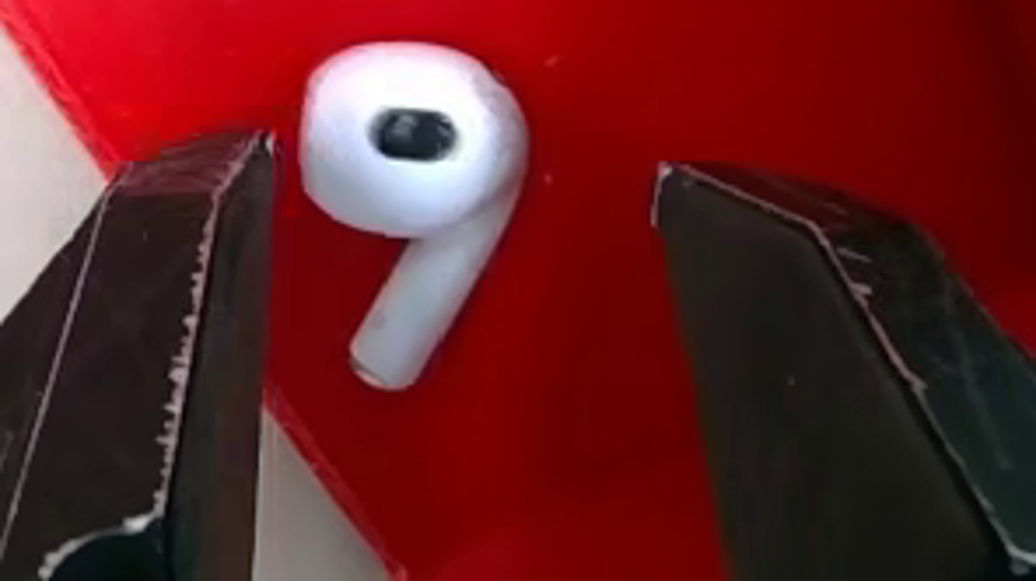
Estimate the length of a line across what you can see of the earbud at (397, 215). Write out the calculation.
Real size ≈ 1.4 cm
Endpoints: (330, 215), (509, 215)
Apparent size = 509 - 330 = 179 px
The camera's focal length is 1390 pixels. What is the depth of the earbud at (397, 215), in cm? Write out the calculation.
Depth = focal length × real size / apparent size = 1390 × 1.4 / 179 = 10.9 cm
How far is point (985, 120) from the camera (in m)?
0.108
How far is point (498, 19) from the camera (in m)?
0.106
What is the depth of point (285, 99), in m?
0.109
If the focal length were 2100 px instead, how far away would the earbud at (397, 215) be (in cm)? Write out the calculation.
Depth = focal length × real size / apparent size = 2100 × 1.4 / 179 = 16.4 cm
